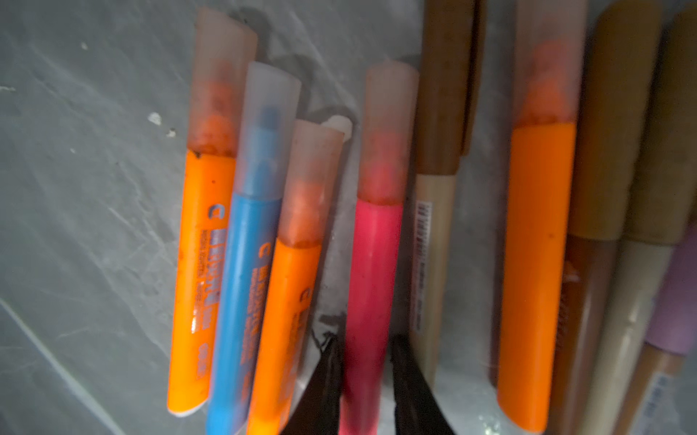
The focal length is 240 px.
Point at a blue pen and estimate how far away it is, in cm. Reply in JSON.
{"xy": [272, 91], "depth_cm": 7.1}
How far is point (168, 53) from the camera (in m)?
0.078
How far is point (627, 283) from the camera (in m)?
0.074
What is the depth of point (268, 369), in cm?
8.4
